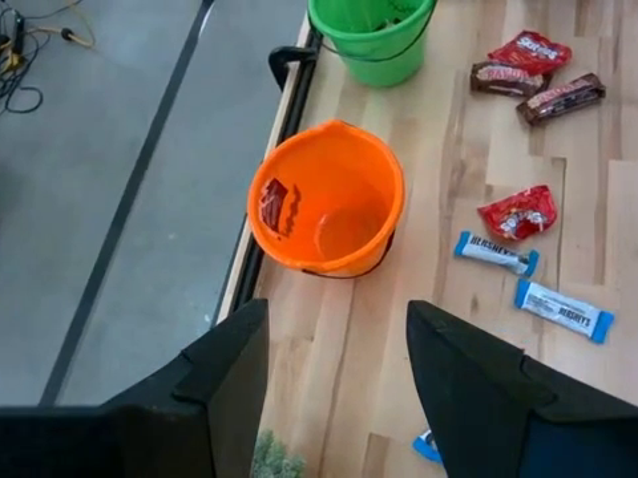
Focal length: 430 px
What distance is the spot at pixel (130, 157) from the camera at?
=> The depth is 1.88 m.
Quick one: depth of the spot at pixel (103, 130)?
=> Close to 1.99 m.
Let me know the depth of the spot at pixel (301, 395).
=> Depth: 0.51 m.
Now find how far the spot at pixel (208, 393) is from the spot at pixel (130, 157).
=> Around 2.04 m.
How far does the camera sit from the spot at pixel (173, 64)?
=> Looks like 2.02 m.
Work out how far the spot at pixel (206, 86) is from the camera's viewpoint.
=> The depth is 1.91 m.
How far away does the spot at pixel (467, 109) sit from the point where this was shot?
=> Somewhere near 0.59 m.
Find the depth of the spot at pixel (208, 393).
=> I'd estimate 0.06 m.
